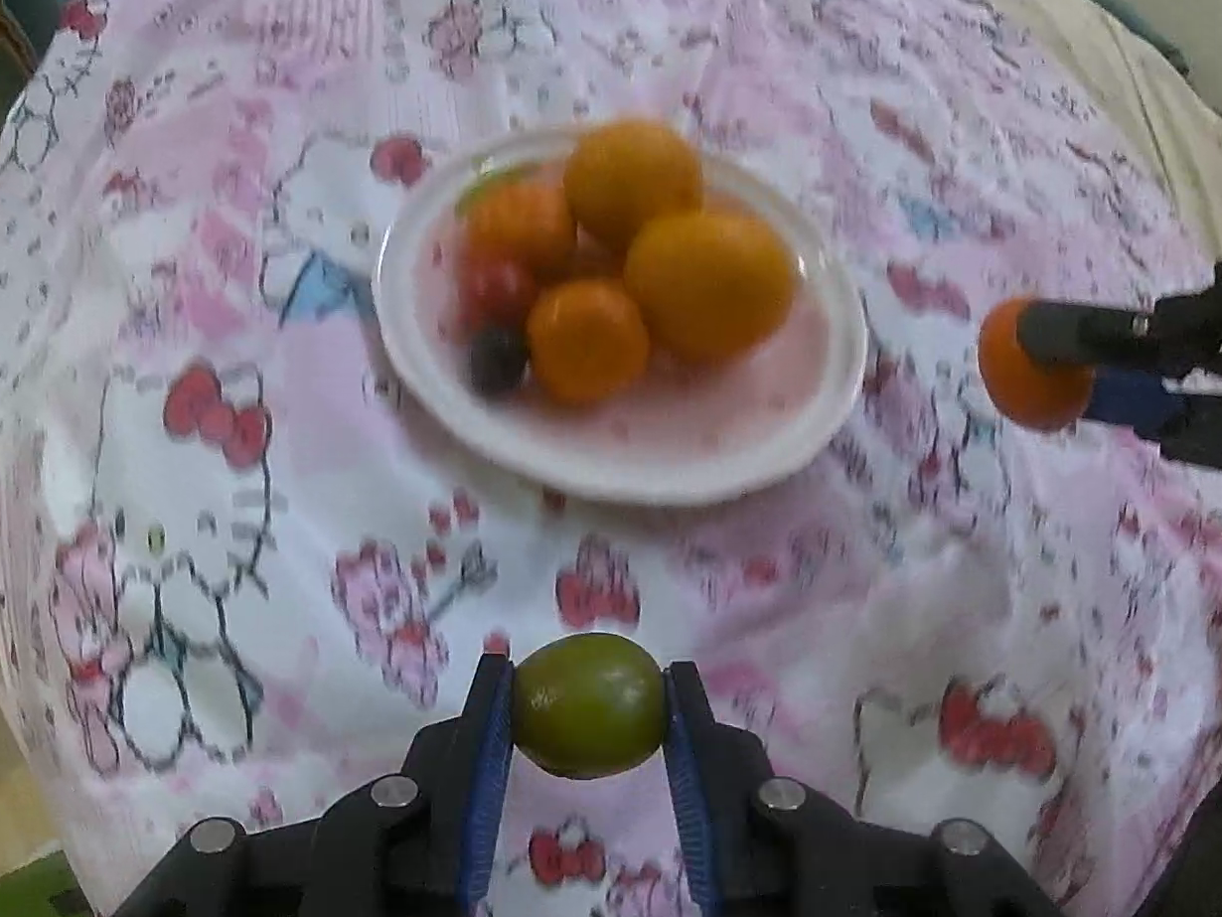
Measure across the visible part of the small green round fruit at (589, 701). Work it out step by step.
Physical size: about 2.9 cm
Edge pixels: (589, 633), (589, 778)
Size in pixels = 778 - 633 = 145 px
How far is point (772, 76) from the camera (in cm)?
31.6
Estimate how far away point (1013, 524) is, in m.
0.227
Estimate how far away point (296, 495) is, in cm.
18.0
